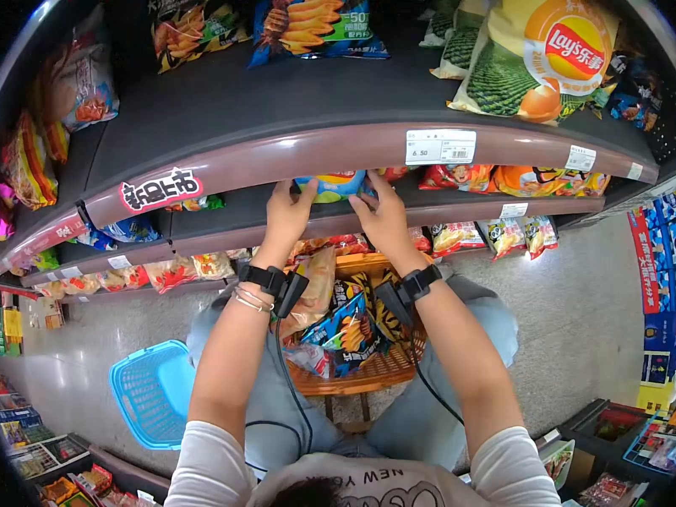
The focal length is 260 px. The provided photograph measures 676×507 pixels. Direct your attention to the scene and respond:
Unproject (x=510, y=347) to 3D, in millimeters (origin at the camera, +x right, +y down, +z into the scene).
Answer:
(270, 150, 327)

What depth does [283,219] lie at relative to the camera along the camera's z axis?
0.336 meters

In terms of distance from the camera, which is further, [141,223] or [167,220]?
[167,220]

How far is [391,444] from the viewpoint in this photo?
376mm

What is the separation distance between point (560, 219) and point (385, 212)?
78.3 centimetres

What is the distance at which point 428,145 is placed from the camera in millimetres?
229

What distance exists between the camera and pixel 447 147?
231 millimetres

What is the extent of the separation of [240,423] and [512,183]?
1.904ft

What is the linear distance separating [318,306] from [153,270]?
55.1 cm

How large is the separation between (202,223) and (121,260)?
26.2 cm

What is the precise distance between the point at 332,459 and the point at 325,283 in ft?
1.032

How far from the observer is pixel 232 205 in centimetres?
48.1

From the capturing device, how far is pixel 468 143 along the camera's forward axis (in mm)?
228

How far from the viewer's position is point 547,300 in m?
0.799

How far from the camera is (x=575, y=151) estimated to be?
0.729 feet

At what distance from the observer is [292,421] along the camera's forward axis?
1.183 ft

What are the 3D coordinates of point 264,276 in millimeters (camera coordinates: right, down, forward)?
(-93, 29, 322)

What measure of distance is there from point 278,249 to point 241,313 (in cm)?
9.5

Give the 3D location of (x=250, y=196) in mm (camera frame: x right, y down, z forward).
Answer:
(-172, -111, 482)
